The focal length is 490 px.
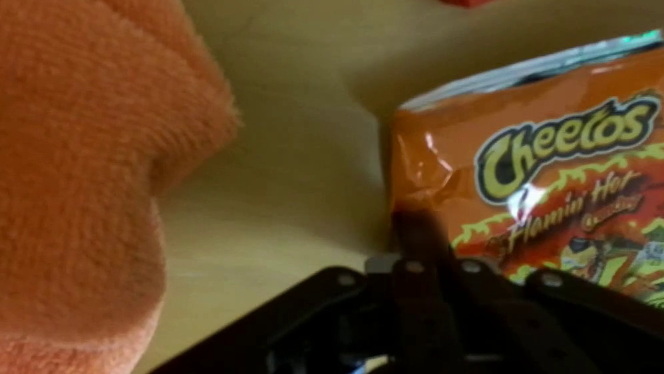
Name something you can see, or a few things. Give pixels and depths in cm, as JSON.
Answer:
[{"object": "packet", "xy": [565, 152], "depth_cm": 15.2}]

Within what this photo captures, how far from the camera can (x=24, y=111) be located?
86 millimetres

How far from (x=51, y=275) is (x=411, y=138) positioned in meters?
0.099

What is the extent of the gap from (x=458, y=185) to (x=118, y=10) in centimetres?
10.3

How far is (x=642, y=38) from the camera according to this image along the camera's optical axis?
14.9cm

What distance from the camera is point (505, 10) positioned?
0.153 metres

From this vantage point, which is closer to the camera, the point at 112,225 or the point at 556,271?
the point at 112,225

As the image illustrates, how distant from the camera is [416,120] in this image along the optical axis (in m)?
0.145

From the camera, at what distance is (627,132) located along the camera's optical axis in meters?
0.153

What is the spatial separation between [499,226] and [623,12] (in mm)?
86

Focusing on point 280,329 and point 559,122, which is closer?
point 280,329

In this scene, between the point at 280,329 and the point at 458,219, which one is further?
the point at 458,219

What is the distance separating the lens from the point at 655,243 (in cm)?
17.2

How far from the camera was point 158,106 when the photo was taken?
9.4 centimetres

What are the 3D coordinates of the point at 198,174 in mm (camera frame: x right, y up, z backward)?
(-39, 4, -141)

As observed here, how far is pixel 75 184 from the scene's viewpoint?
8.7 cm

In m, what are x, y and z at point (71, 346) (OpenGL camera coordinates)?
(-0.054, -0.033, -0.099)

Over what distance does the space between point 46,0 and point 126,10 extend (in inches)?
0.70
